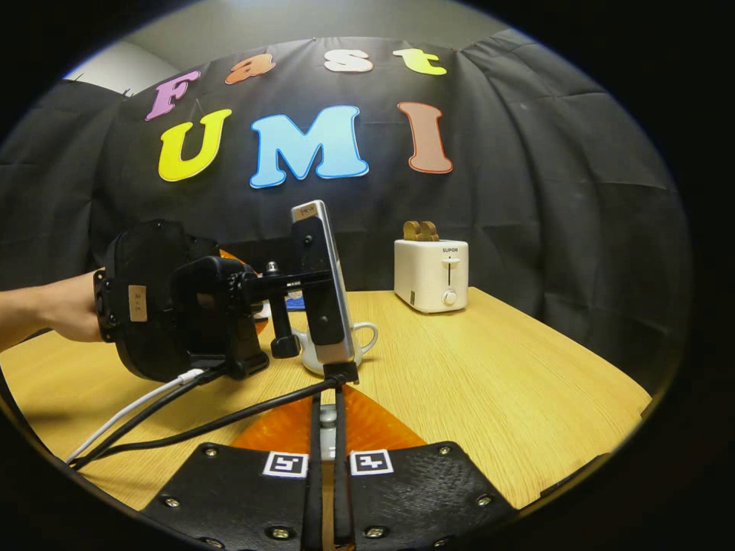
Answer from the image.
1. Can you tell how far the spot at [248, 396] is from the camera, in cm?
23 cm.
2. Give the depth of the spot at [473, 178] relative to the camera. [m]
0.70 m.
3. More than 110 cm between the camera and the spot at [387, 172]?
No.
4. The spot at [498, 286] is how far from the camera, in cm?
75 cm.
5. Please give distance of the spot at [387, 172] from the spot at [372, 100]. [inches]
12 in.
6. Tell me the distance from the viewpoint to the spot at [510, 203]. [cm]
71 cm.
